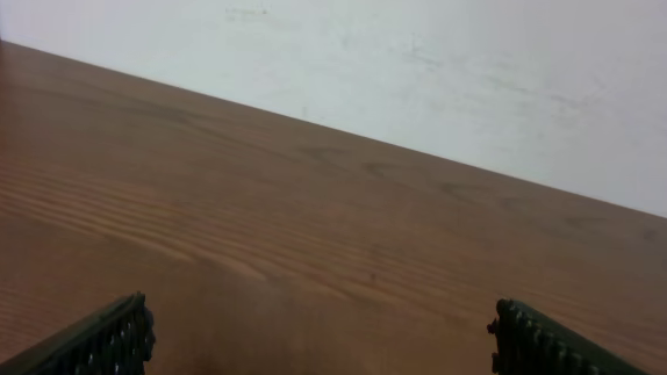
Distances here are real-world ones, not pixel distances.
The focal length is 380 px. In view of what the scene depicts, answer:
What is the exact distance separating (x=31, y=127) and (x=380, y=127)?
45.7 centimetres

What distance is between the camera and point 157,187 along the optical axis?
1.247 ft

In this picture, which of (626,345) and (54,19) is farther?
(54,19)

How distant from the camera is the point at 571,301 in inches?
15.63

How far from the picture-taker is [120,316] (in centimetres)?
8.2

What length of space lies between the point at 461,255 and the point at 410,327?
135mm

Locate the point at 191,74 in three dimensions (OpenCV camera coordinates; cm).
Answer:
(-22.2, -17.6, 58.5)

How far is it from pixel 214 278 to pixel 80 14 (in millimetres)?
497

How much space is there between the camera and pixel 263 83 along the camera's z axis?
0.58 m

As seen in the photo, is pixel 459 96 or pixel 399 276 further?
pixel 459 96

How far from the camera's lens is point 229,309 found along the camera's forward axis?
283mm

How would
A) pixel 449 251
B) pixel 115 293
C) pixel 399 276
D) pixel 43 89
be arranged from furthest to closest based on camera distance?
pixel 43 89, pixel 449 251, pixel 399 276, pixel 115 293

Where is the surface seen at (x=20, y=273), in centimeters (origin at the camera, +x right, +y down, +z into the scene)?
(-22.2, 6.1, 26.3)

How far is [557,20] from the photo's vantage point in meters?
0.52

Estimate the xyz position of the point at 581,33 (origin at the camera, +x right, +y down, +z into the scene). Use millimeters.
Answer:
(347, -216, 525)

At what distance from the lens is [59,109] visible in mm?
455

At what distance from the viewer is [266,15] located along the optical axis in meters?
0.54

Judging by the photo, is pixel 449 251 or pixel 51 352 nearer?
pixel 51 352

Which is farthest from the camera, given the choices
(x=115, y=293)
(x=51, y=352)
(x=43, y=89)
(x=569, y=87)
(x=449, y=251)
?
(x=569, y=87)

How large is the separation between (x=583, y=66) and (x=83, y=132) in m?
0.67

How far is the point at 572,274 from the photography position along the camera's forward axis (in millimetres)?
439

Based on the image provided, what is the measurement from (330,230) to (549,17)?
0.43m

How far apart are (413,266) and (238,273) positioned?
17.2 centimetres
